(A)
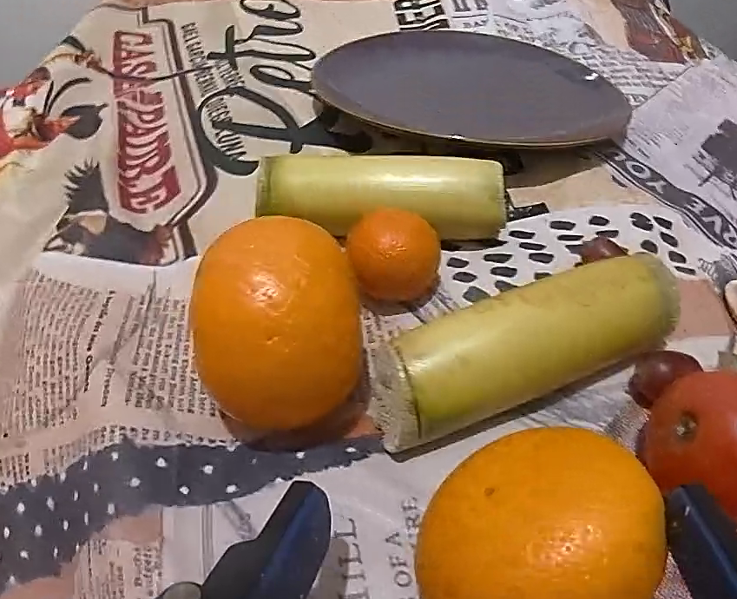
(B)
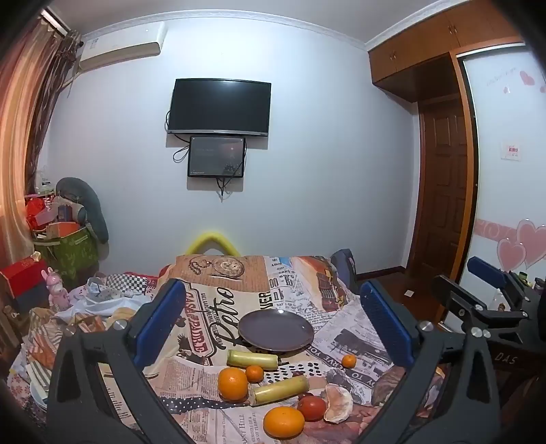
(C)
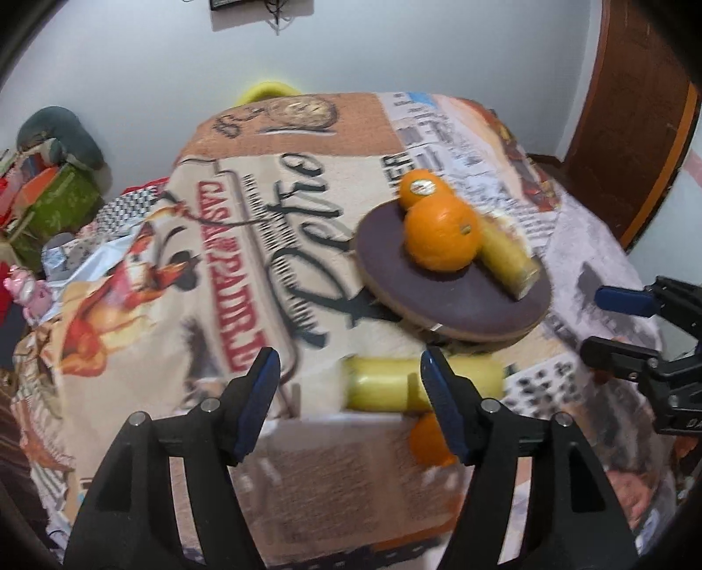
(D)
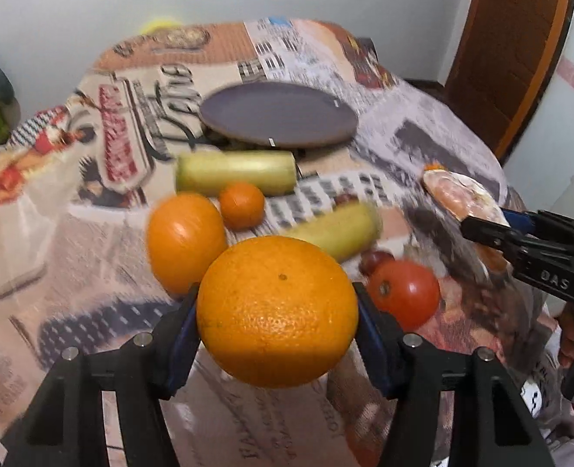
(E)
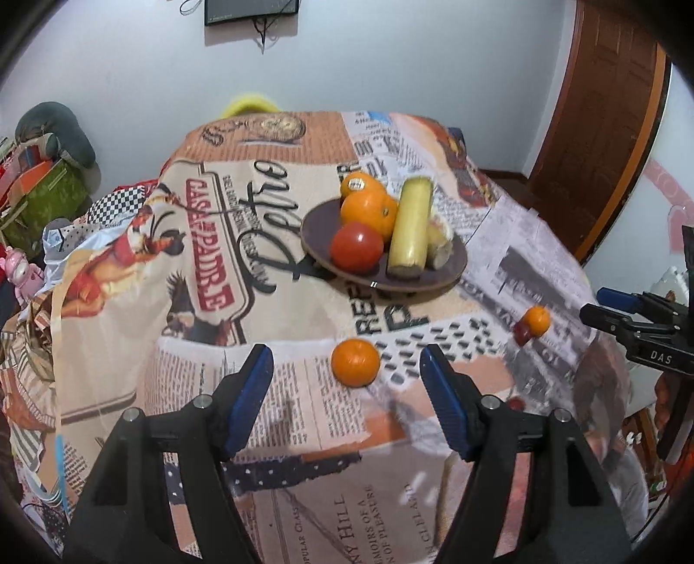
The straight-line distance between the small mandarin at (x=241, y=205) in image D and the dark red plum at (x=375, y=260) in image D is 4.2 in.
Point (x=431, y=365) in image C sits 4.0 in from the camera.
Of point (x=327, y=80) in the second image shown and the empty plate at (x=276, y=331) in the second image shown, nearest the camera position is the empty plate at (x=276, y=331) in the second image shown.
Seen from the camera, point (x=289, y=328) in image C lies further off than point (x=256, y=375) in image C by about 4.2 in.
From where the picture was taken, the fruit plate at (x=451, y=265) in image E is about 10.9 in away.
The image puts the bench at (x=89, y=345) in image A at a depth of 7.5 in.
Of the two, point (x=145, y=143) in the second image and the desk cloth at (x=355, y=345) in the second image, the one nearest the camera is the desk cloth at (x=355, y=345) in the second image.
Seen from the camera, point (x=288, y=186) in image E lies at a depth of 15.3 in.
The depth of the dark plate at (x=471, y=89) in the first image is 12.8 in.
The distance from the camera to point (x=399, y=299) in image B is 63.7 in.
